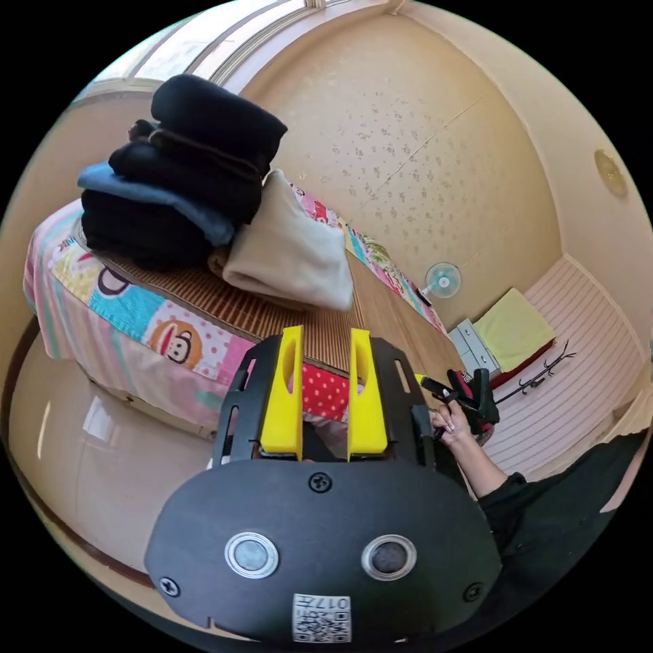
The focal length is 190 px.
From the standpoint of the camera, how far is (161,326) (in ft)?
0.866

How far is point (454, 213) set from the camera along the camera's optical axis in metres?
1.850

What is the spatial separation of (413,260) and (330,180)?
1.464 metres

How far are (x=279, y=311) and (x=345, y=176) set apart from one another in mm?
2032

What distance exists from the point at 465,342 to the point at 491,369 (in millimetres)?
688

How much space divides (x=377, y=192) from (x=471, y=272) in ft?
6.116

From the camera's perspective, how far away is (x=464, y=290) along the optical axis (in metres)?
2.631

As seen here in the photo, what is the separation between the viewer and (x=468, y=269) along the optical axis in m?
2.373

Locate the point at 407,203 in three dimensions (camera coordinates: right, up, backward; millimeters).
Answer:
(901, 1538, -1846)

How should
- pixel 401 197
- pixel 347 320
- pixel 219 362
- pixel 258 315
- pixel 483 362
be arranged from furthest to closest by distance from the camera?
1. pixel 483 362
2. pixel 401 197
3. pixel 347 320
4. pixel 258 315
5. pixel 219 362

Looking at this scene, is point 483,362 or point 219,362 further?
point 483,362

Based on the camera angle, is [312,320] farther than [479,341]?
No

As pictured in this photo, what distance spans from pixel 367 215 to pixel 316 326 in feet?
6.624

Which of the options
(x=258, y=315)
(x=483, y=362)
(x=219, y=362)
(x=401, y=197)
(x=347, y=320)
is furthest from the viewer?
(x=483, y=362)

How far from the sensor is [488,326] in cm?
266.0

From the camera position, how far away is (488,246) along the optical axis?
207.6 centimetres

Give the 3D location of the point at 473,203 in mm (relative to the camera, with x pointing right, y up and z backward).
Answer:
(1835, 1682, -1704)

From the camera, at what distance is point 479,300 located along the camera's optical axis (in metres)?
2.732

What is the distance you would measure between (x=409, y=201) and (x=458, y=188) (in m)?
0.712

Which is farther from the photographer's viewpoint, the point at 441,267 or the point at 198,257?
the point at 441,267

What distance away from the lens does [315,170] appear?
161.9cm

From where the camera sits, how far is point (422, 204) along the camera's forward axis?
1834 millimetres

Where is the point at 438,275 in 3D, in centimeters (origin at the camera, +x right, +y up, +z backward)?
(139.3, 75.0, -218.8)
